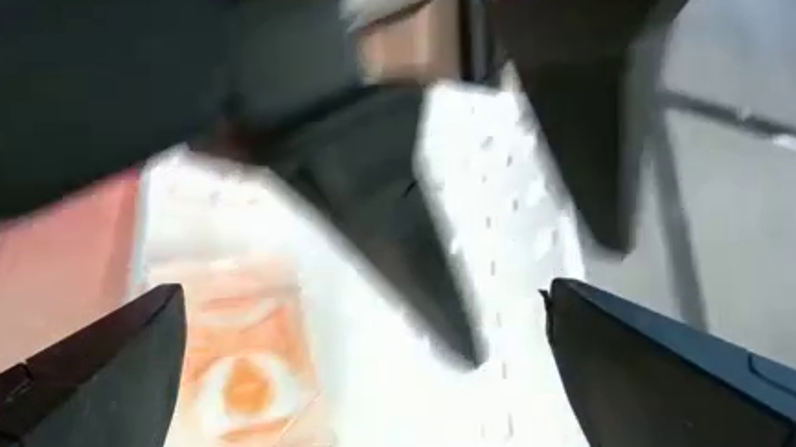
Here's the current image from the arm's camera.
Please estimate how far the small card at column 239, row 379 lies ahead of the gripper tips along its pointing axis. No need to be exact. approx. 13 cm
Looking at the gripper, is the small card at column 239, row 379 off to its left or its right? left
